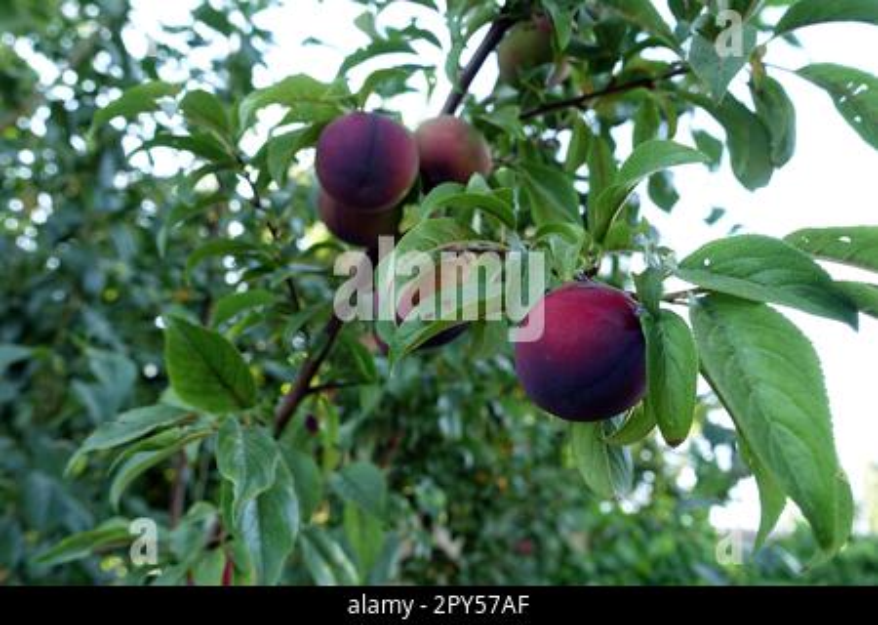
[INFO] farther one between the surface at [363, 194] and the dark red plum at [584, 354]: The surface at [363, 194].
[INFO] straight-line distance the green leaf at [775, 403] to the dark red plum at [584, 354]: 74 millimetres.
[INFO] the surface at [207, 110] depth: 649 millimetres.
